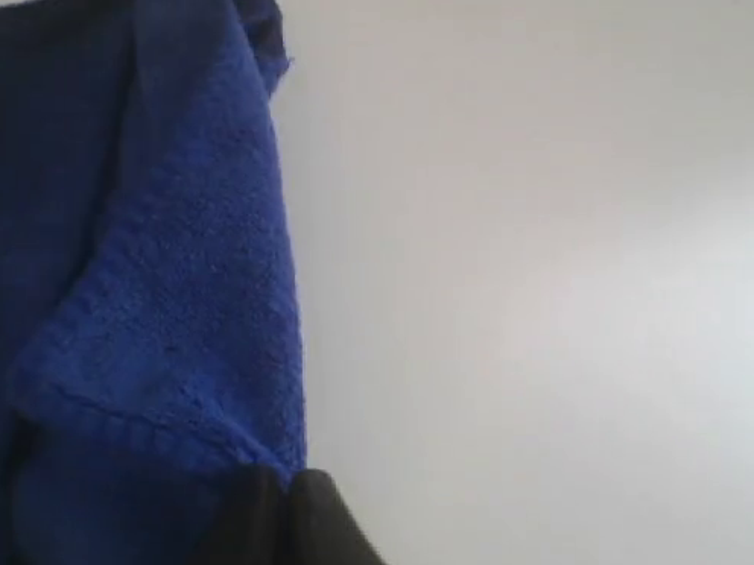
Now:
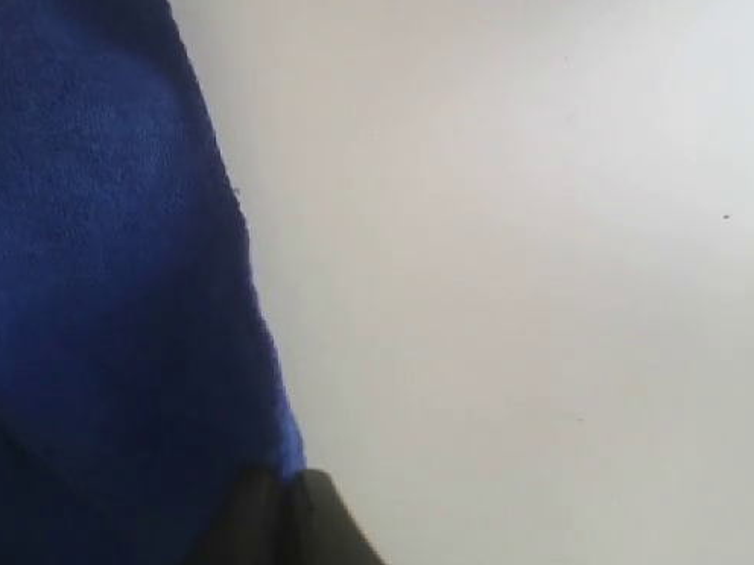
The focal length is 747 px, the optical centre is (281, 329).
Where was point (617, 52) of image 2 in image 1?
[733, 328]
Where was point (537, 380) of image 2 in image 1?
out of view
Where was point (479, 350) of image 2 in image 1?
[581, 558]
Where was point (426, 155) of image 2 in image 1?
[561, 383]
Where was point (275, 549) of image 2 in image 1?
on the gripper
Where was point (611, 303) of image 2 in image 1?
[701, 541]
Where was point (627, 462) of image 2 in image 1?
out of view
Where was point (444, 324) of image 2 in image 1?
[555, 529]
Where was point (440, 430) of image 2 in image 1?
out of view
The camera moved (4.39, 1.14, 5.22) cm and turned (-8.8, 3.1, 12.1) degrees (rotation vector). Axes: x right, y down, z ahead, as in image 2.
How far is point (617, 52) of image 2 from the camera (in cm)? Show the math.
Match in image 1: (733, 328)
Lens distortion: small
Corrected for the turn = (733, 328) rotated by (8.8, -3.1, -12.1) degrees = (667, 125)
Parallax in y = 125 − 52 = 73 px
Pixels from centre = 125 − 329 = -204 px
Depth = (focal length × move down − pixels from centre × move ahead) / parallax = (747 × 1.14 − (-204) × 5.22) / 73 = (851.58 − (-1064.88)) / 73 = 1916.46 / 73 = 26.3 cm
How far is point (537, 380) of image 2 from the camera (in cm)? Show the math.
Match in image 1: out of view, so can't triangulate
Estimated depth ≈ 25.7 cm
